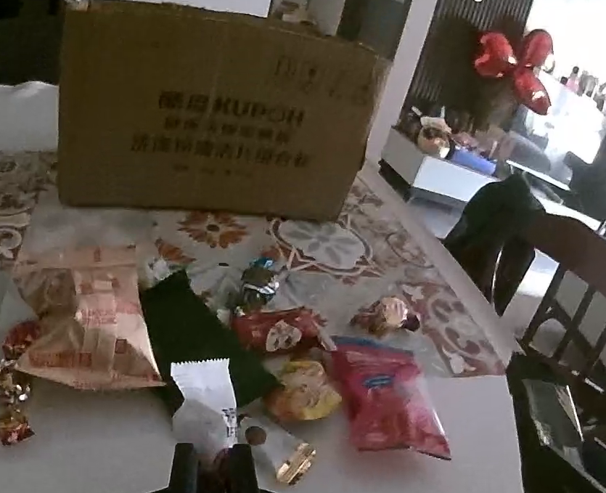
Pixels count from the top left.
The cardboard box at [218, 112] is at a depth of 29.8 centimetres.
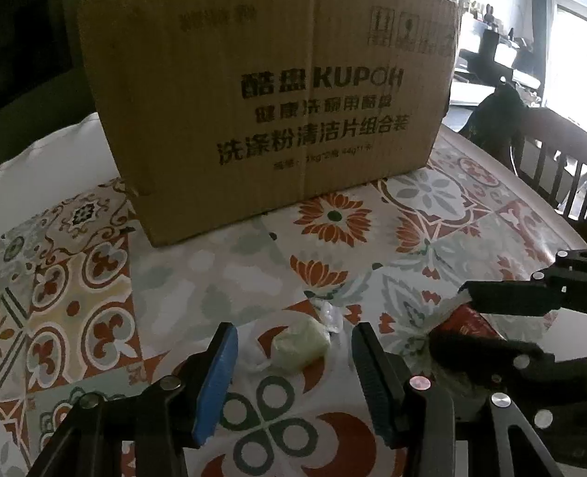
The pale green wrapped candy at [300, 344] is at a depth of 11.8 centimetres.
